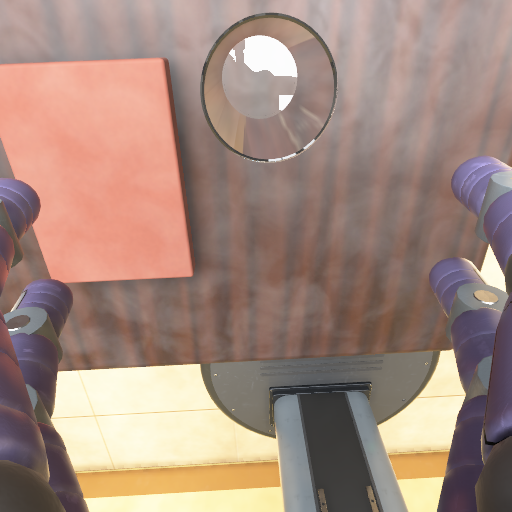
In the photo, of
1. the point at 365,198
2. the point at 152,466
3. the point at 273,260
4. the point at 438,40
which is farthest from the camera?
the point at 152,466

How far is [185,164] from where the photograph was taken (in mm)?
316

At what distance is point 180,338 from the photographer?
409mm

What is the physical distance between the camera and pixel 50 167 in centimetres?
29.1

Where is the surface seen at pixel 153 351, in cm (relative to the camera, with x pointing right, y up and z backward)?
(-11.4, -10.7, -41.6)

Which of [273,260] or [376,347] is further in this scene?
[376,347]

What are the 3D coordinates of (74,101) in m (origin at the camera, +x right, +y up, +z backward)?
(-0.130, 0.111, -0.268)

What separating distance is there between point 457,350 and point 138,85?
256 millimetres

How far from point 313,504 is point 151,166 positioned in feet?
2.312

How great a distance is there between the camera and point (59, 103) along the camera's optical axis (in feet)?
0.881

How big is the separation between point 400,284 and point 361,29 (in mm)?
236

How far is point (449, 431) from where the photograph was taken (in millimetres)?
1474

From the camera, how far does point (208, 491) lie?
1.415 metres

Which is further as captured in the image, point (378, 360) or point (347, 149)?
point (378, 360)

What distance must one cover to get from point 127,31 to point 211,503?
154.6cm

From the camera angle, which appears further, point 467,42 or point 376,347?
point 376,347

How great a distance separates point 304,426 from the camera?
0.847 meters

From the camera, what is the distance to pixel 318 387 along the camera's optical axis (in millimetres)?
935

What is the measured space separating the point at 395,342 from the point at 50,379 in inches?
15.08

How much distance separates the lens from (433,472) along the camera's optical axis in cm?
144.8

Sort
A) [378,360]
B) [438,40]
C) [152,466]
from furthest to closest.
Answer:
[152,466] → [378,360] → [438,40]

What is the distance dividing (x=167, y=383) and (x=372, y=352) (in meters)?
1.012

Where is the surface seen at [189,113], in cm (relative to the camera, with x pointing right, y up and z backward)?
(-5.3, 11.3, -29.6)
